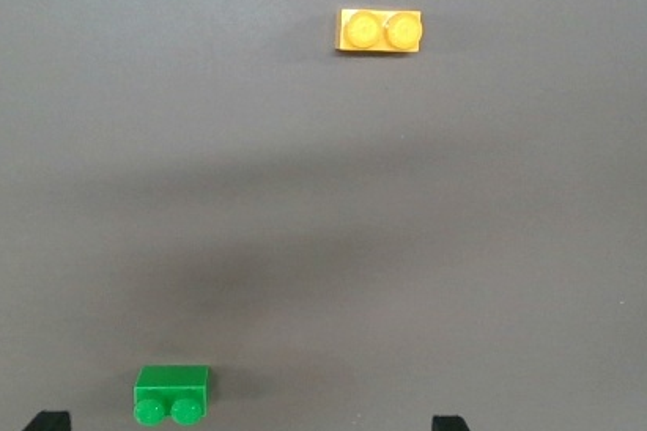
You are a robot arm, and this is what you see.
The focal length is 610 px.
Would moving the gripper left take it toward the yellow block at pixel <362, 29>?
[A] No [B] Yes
A
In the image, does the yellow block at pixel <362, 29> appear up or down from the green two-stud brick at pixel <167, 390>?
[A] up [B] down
A
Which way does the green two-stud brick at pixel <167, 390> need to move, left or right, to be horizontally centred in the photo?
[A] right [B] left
A
